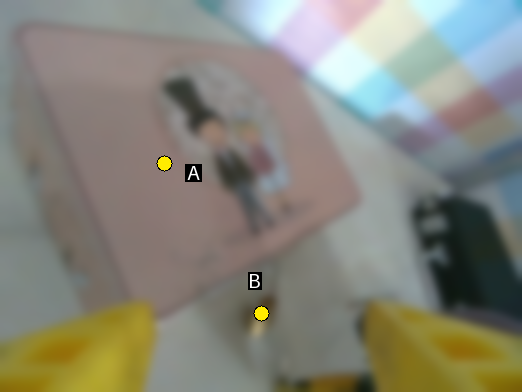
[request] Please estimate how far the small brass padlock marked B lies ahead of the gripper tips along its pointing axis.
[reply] ~0.128 m
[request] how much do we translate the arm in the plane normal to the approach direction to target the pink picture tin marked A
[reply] 0.055 m to the left, 0.006 m up
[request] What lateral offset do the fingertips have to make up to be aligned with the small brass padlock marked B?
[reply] 0.004 m to the right
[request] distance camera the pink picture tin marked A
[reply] ~0.191 m
